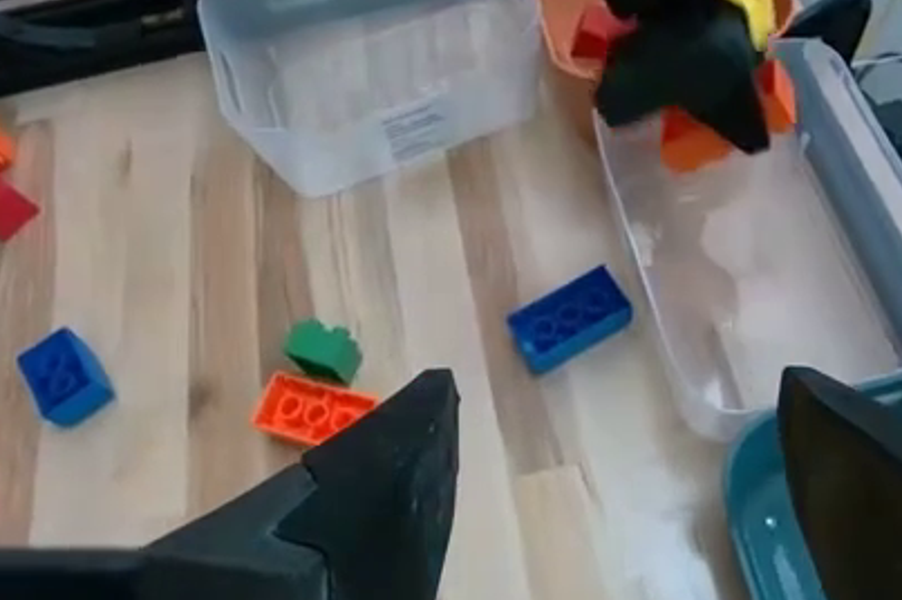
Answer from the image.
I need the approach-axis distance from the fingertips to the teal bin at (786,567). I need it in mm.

184 mm.

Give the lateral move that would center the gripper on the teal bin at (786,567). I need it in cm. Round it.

Right by 11 cm.

